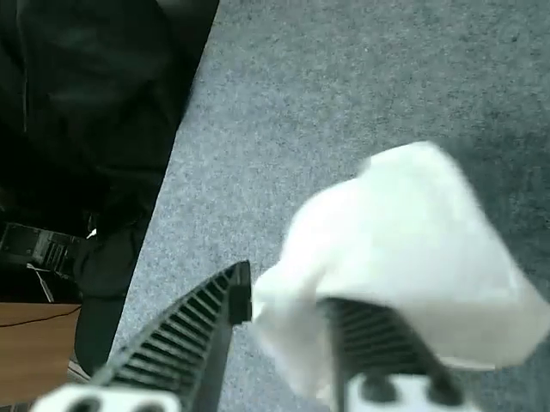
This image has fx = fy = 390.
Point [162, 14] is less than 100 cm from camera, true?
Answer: yes
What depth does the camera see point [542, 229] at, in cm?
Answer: 27.5 cm
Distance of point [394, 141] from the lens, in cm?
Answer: 34.0 cm
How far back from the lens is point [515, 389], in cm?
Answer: 26.1 cm
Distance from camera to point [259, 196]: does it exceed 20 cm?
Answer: yes
